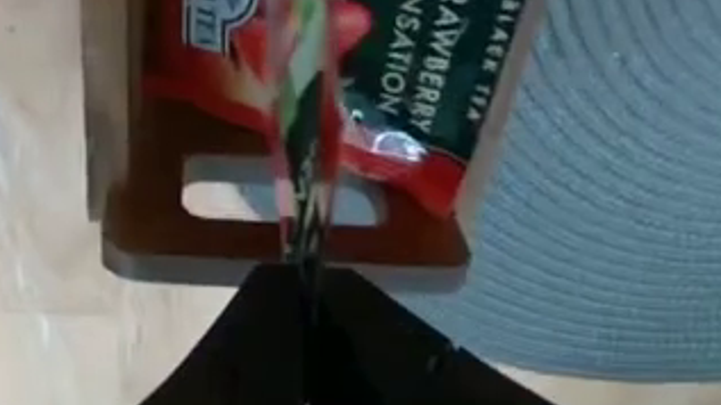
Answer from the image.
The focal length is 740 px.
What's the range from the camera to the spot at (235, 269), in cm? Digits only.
12.8
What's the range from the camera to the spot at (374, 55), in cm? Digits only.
11.7
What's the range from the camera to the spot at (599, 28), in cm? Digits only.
20.0
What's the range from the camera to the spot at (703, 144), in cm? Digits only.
23.2
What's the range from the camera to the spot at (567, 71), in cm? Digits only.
20.7
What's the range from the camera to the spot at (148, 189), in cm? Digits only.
13.0
